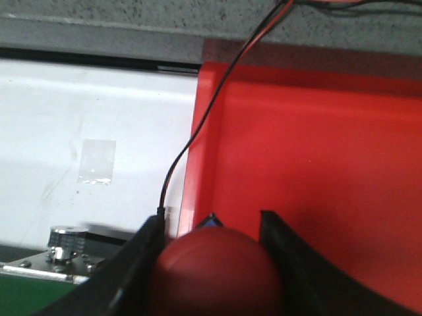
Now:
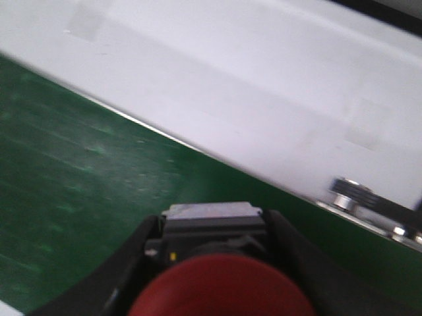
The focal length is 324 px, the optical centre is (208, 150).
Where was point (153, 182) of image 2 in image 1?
out of view
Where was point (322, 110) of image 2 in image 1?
[53, 163]
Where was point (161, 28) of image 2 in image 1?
out of view
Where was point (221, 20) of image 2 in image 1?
out of view
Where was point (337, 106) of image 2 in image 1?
[66, 154]
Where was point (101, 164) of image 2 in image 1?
out of view
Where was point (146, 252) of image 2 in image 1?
on the gripper
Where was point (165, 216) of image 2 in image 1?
on the gripper
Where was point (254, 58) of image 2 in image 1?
out of view
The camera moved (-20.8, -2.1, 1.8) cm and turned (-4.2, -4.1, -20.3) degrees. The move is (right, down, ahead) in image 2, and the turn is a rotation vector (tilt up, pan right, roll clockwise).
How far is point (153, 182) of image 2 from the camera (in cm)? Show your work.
Same point in image 1: out of view, so can't triangulate
Depth by eye ≈ 21.7 cm
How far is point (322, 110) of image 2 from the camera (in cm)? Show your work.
Same point in image 1: (53, 163)
Lens distortion: small
Without the rotation = (53, 163) rotated by (4.2, 4.1, 20.3) degrees = (88, 90)
Disparity in x = 88 − 322 = -234 px
Pixels from centre = 88 − 208 = -120 px
Depth = (focal length × move right − pixels from centre × move ahead) ÷ disparity = (324 × (-20.8) − (-120) × 1.8) ÷ (-234) = (-6739.2 − (-216)) ÷ (-234) = -6523.2 ÷ (-234) = 27.9 cm
